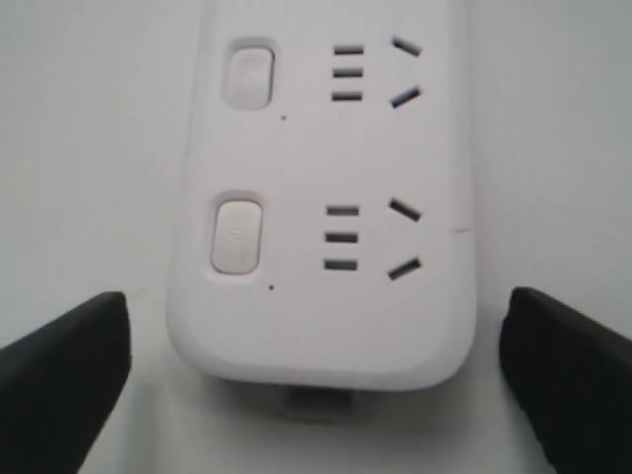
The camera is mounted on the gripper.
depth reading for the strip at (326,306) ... 11.0 cm
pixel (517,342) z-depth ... 11.2 cm
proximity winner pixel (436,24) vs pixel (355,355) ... Pixel (355,355)
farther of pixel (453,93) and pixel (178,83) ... Pixel (178,83)
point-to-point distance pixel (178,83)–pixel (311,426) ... 11.3 cm
